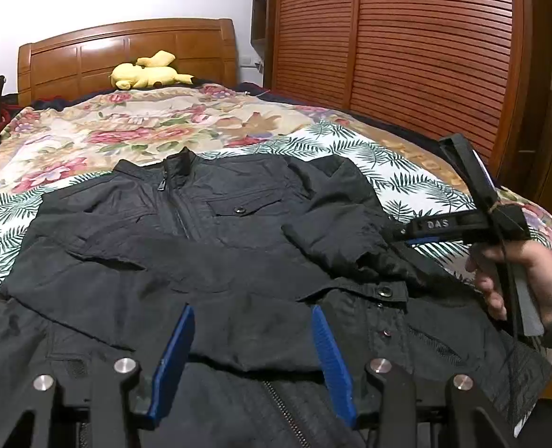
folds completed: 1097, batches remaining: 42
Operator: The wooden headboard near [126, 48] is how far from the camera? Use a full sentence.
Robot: The picture puts the wooden headboard near [126, 48] at a depth of 1389 millimeters.
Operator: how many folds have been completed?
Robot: 1097 folds
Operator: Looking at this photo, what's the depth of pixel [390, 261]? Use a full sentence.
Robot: Along the camera's viewing axis, pixel [390, 261] is 293 millimeters out.
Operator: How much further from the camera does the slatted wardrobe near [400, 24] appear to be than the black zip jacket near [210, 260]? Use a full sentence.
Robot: Relative to the black zip jacket near [210, 260], the slatted wardrobe near [400, 24] is further back by 470 millimeters.
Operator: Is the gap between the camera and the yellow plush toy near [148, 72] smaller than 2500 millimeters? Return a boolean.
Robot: True
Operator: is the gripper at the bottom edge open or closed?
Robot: it's open, with a gap between its two blue-tipped fingers.
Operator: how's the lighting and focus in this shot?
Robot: it's evenly lit and mostly sharp, though the dark fabric hides some detail.
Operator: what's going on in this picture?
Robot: a dark zip-up jacket is spread out on a bed with a patterned cover, while a hand holds a black gripper device over on the right and another gripper's jaws show at the bottom.
